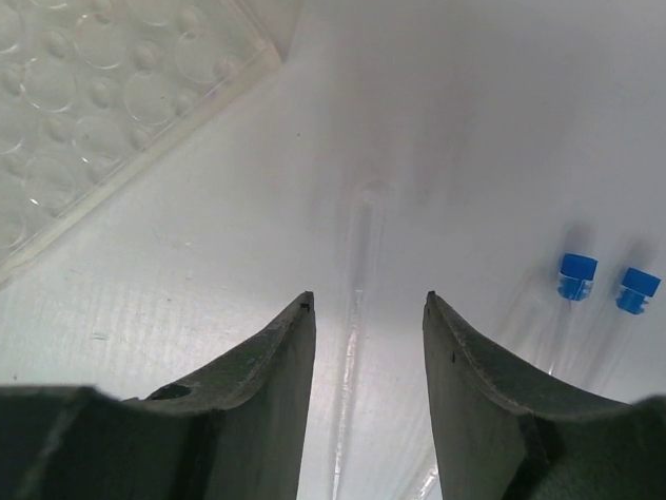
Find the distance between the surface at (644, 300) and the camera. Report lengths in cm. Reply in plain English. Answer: I'd say 17.2 cm.
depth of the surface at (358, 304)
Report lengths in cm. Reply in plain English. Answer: Its depth is about 17.9 cm.
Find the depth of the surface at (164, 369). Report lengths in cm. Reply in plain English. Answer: The camera is 18.2 cm from the surface at (164, 369).
